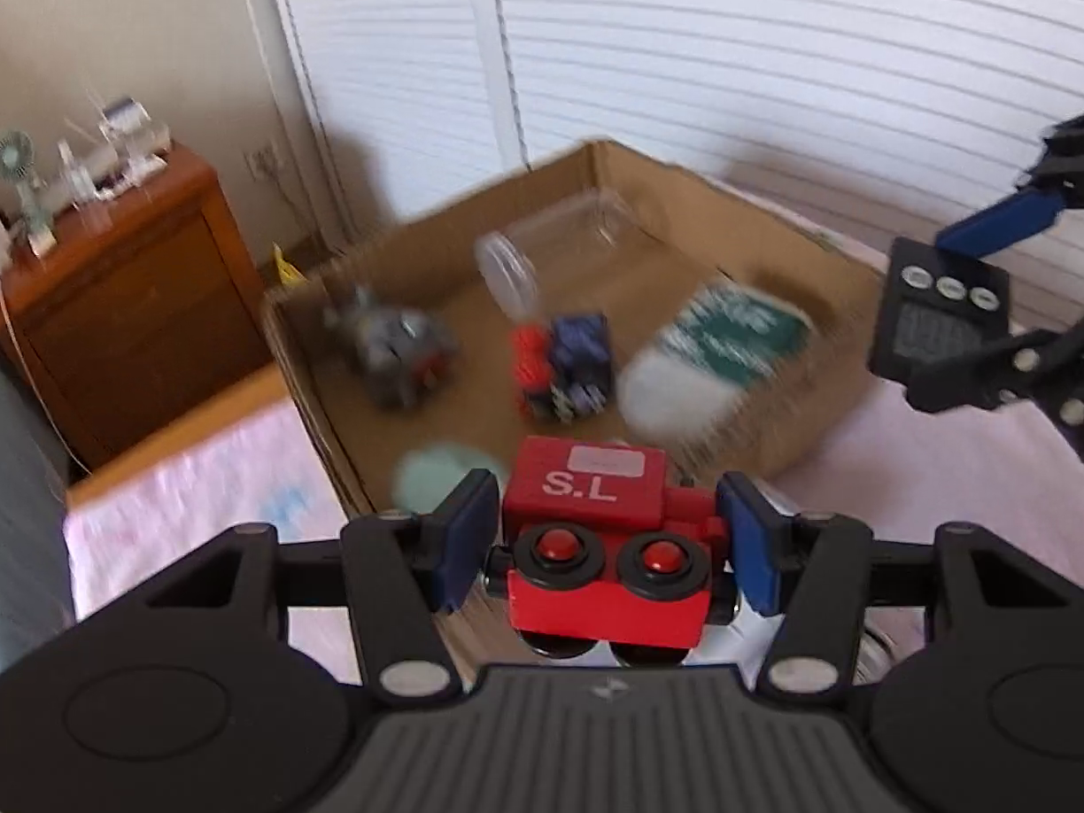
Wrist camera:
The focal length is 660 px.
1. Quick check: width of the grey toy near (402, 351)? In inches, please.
I'd estimate 2.1 in.
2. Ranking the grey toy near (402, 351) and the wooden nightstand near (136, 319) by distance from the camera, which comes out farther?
I'd go with the wooden nightstand.
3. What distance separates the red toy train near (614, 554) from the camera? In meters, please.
0.122 m.
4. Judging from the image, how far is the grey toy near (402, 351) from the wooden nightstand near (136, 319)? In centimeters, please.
Somewhere around 86.9 cm.
